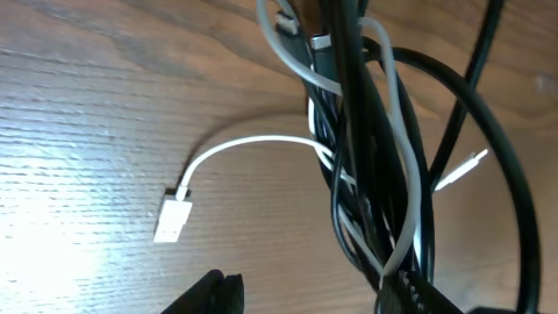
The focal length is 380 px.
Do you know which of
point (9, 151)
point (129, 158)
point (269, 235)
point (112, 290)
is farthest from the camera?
point (269, 235)

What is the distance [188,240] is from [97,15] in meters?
0.121

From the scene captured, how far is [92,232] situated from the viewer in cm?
18.9

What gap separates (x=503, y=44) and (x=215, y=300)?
0.904ft

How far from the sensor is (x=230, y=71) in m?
0.183

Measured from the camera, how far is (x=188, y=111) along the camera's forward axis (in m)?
0.182

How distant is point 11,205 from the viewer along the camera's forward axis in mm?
167

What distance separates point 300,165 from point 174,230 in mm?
79

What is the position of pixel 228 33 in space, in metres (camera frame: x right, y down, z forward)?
(-0.022, -0.056, 0.174)

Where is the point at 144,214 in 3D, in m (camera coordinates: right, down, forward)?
(-0.067, 0.029, 0.196)

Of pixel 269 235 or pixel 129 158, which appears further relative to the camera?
pixel 269 235

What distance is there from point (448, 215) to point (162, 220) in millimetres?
249

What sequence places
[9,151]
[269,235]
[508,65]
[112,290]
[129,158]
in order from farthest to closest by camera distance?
[508,65], [269,235], [112,290], [129,158], [9,151]

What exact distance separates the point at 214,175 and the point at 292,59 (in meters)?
0.073

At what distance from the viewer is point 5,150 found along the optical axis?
157mm

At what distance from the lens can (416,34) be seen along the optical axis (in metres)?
0.222

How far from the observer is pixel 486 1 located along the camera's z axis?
0.235 meters

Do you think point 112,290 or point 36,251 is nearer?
point 36,251

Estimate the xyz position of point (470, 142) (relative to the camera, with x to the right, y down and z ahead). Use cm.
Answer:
(15.6, -1.2, 29.4)

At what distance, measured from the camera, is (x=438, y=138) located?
0.898ft

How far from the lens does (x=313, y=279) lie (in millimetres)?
281

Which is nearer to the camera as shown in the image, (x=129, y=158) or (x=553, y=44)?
(x=129, y=158)

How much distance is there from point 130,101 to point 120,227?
0.214ft
